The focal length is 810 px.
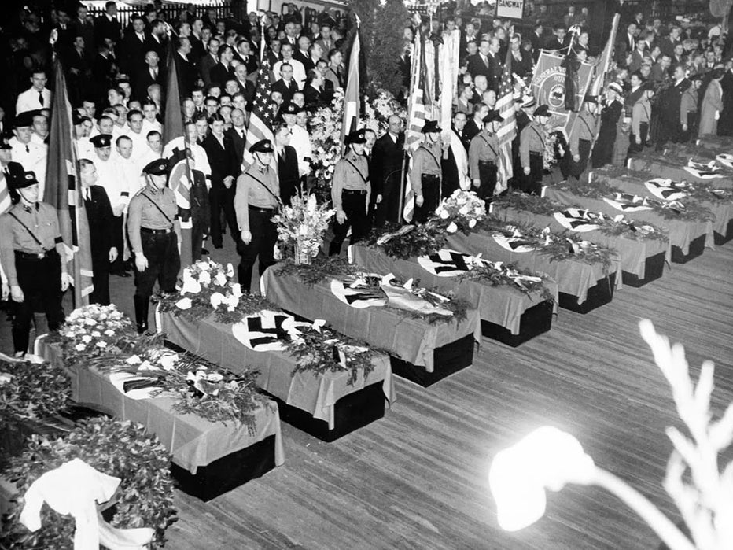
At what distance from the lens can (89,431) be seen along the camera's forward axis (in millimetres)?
5490

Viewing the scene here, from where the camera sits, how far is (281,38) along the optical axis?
547 inches

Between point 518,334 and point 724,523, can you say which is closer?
point 724,523

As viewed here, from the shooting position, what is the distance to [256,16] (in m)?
16.0

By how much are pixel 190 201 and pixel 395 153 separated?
331 cm

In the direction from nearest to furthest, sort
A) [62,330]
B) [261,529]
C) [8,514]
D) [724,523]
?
[724,523]
[8,514]
[261,529]
[62,330]

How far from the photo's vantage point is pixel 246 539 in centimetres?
577

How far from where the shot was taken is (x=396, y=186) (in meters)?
11.9

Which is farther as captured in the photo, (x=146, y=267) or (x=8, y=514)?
(x=146, y=267)

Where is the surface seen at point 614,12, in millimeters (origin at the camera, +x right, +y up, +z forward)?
(6491, 6871, 21094)

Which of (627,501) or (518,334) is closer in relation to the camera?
(627,501)

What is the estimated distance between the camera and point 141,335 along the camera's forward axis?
7.22m

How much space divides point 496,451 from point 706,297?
5.69 m

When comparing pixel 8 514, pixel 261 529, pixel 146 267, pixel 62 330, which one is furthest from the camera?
pixel 146 267

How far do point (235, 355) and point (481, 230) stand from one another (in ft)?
15.0

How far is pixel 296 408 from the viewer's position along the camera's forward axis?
7198mm

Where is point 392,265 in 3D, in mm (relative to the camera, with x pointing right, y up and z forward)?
(325, 116, 9944)

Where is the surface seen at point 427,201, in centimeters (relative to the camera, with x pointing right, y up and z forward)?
(88, 106, 1171)

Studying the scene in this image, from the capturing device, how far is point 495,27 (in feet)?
58.3

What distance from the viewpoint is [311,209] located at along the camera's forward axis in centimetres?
909

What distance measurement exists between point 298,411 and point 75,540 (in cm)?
278

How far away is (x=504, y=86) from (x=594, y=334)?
501cm

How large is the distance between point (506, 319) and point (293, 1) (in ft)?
39.5
